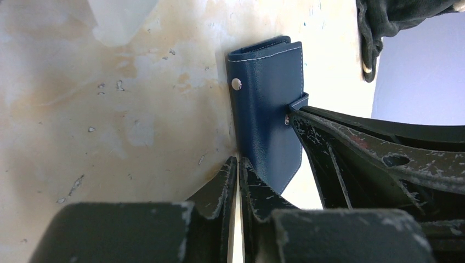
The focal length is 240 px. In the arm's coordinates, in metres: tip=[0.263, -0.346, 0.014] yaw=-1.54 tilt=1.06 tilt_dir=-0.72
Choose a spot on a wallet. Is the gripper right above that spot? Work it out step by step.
Wallet: at (264, 66)
Spot straight below the gripper: (236, 162)
Offset right in the picture ≈ 0.008 m
Offset up in the picture ≈ 0.059 m
Picture right, in the arm's axes = (cos(yaw), sin(yaw)) = (cos(-1.54), sin(-1.54)) = (0.031, -1.000)
Picture up, in the arm's axes = (-sin(yaw), cos(yaw)) = (1.000, 0.031)
Move = offset right × picture right + offset up × picture up = 0.008 × (0.031, -1.000) + 0.059 × (1.000, 0.031) = (0.059, -0.006) m
Target = tip + move = (0.263, -0.346) + (0.059, -0.006) = (0.322, -0.352) m
Distance to move = √(0.059² + (-0.006)²) = 0.059 m
Lined up (within 0.02 m)? 0.059 ≥ 0.02, so no
